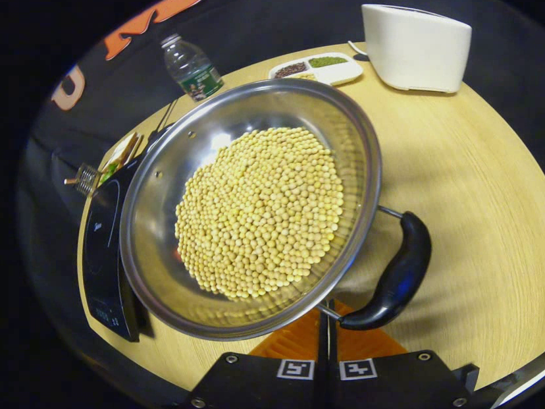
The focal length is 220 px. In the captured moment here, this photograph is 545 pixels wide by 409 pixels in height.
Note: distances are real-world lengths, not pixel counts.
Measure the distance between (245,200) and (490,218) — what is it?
22.9cm

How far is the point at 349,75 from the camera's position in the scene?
23.9cm

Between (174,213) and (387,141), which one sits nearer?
(387,141)

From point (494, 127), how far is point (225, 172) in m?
0.33

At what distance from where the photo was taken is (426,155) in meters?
0.15

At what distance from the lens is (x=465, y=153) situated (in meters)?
0.14

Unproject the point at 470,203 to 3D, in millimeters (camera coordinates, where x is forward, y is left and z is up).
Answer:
(119, -165, 4)

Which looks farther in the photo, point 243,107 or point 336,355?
point 243,107

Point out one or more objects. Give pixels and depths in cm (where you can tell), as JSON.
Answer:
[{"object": "black induction cooktop", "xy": [100, 247]}, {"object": "white toaster", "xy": [417, 46]}, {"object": "water bottle", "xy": [190, 70]}, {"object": "wooden table", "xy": [482, 188], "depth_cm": 11.7}, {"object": "steel pot", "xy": [166, 168], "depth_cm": 25.1}]

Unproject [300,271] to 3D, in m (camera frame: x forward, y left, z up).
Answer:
(0.152, -0.020, -0.058)

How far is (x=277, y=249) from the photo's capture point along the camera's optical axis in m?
0.17

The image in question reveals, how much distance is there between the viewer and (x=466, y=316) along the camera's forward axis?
85 millimetres

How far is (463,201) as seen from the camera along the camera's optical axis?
12.3 centimetres

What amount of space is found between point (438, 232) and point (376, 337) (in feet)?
0.35

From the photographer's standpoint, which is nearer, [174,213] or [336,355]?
[336,355]

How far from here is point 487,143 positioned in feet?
0.41

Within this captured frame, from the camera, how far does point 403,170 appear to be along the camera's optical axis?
0.524ft

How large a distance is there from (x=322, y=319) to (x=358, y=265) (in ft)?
0.20
